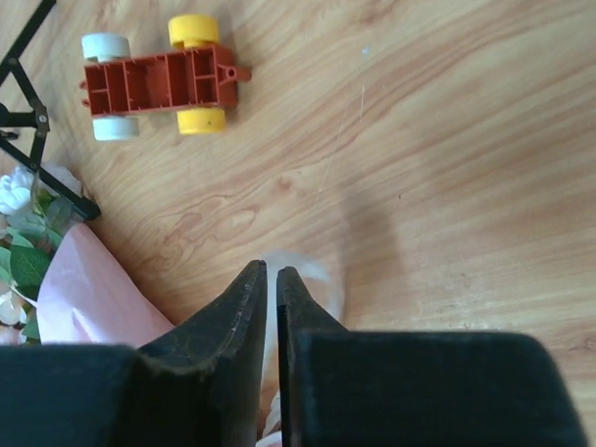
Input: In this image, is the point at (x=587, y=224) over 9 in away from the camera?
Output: Nope.
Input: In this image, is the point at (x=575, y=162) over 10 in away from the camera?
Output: Nope.
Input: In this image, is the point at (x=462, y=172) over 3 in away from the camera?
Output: Yep.
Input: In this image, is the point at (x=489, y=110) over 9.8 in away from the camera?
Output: Nope.
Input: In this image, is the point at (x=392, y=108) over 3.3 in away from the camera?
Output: Yep.
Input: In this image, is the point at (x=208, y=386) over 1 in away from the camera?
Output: Yep.
